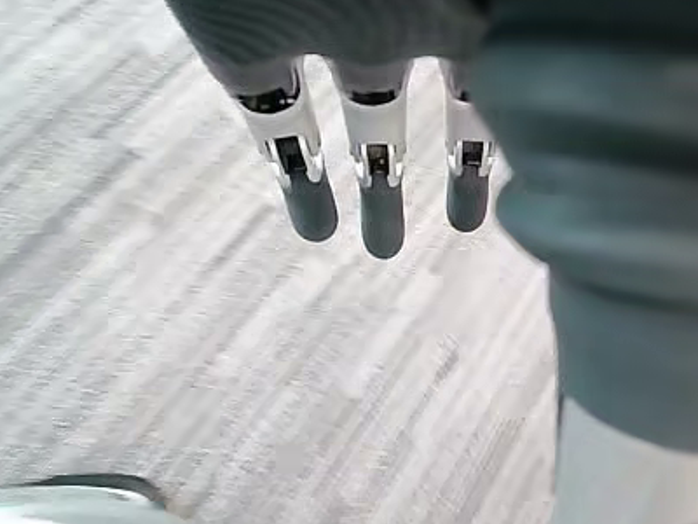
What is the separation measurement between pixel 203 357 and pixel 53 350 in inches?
4.80

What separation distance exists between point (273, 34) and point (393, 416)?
20.20 inches

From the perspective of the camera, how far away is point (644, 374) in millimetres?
56

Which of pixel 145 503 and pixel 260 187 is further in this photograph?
pixel 260 187

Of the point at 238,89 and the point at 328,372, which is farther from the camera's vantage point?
the point at 328,372

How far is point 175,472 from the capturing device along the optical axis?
481 mm

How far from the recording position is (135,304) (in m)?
0.511

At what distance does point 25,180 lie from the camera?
512mm

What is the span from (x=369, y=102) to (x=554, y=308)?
7.3 cm

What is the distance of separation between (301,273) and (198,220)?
0.112m

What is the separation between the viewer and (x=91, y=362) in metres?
0.487

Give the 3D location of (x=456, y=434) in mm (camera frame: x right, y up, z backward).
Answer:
(121, -193, -567)

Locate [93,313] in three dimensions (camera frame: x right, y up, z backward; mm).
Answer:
(-228, -48, -499)

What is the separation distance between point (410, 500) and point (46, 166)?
47.5cm

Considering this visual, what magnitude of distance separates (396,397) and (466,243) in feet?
0.682

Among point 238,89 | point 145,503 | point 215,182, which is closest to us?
point 238,89

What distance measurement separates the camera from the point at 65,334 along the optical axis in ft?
1.600

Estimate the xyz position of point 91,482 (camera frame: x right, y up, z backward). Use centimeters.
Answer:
(-21.9, -19.0, -45.8)

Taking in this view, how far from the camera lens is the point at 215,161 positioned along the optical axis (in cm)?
56.8

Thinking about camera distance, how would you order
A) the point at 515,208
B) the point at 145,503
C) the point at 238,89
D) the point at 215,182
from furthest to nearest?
the point at 215,182
the point at 145,503
the point at 238,89
the point at 515,208

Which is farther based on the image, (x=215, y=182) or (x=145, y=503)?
(x=215, y=182)

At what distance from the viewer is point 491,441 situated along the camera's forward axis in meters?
0.577

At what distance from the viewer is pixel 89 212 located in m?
0.521
